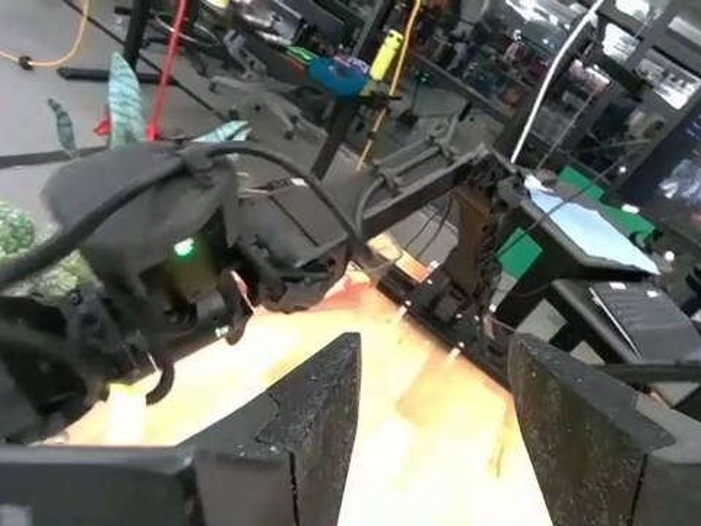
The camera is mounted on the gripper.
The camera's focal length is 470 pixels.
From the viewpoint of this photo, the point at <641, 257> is 127.4cm away.
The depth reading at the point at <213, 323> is 27.4cm.
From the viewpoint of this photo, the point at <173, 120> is 289.1cm away.
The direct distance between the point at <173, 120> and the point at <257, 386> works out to 272.0cm.
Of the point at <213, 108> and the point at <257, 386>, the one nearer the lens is the point at <257, 386>.
